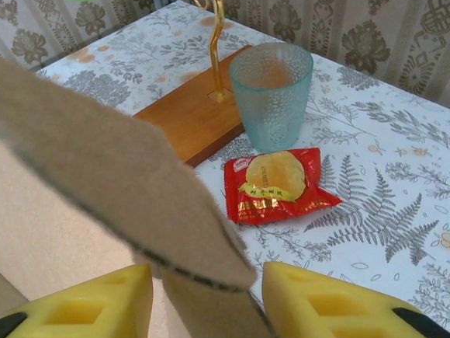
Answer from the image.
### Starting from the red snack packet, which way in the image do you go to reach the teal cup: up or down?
up

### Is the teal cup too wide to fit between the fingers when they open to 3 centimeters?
yes

